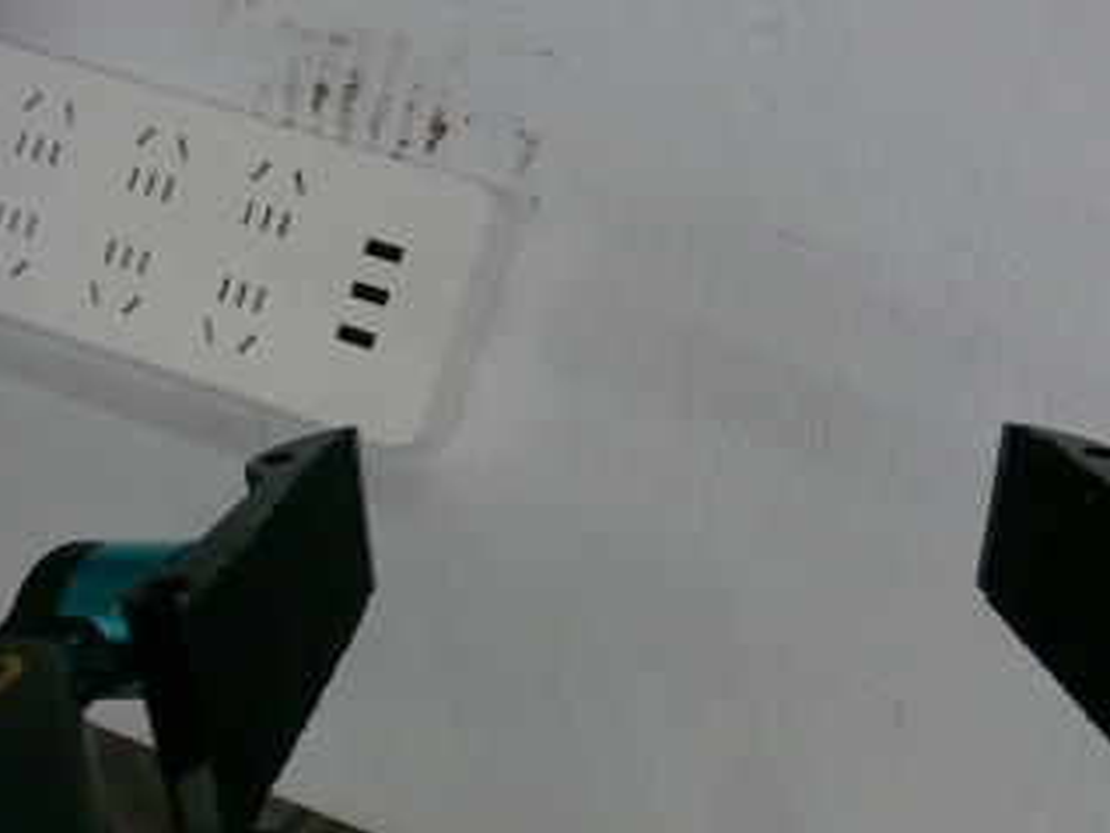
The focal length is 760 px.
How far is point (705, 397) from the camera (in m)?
0.253
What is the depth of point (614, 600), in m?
0.254
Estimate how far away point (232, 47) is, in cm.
27.4
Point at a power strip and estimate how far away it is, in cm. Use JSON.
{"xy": [271, 260], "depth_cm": 23.9}
